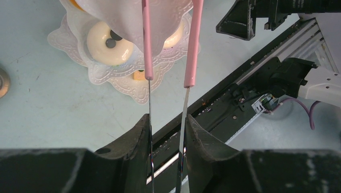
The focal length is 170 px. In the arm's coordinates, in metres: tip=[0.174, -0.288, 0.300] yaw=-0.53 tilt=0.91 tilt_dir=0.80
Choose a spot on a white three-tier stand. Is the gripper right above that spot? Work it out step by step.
White three-tier stand: pixel (121, 82)
Spot straight below the gripper: (137, 103)
Error right in the picture ~ -0.038 m
Error up in the picture ~ 0.049 m
Picture right, in the arm's axes = (cos(yaw), sin(yaw)) = (cos(-0.53), sin(-0.53)) = (0.863, -0.506)
Picture up, in the arm's axes = (-sin(yaw), cos(yaw)) = (0.506, 0.863)
Move = error right * picture right + error up * picture up = -0.038 * (0.863, -0.506) + 0.049 * (0.506, 0.863) = (-0.008, 0.062) m
New position = tip + move = (0.174, -0.288) + (-0.008, 0.062) = (0.166, -0.226) m
Distance to move = sqrt((-0.008)**2 + 0.062**2) = 0.063 m
Lined up (within 0.02 m)? 0.063 >= 0.02, so no
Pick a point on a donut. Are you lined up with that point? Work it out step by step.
Donut: pixel (96, 44)
Spot straight below the gripper: (137, 103)
Error right in the picture ~ -0.073 m
Error up in the picture ~ 0.096 m
Picture right, in the arm's axes = (cos(yaw), sin(yaw)) = (cos(-0.53), sin(-0.53)) = (0.863, -0.506)
Picture up, in the arm's axes = (-sin(yaw), cos(yaw)) = (0.506, 0.863)
Move = error right * picture right + error up * picture up = -0.073 * (0.863, -0.506) + 0.096 * (0.506, 0.863) = (-0.014, 0.120) m
New position = tip + move = (0.174, -0.288) + (-0.014, 0.120) = (0.160, -0.168) m
Distance to move = sqrt((-0.014)**2 + 0.120**2) = 0.121 m
Lined up (within 0.02 m)? 0.121 >= 0.02, so no
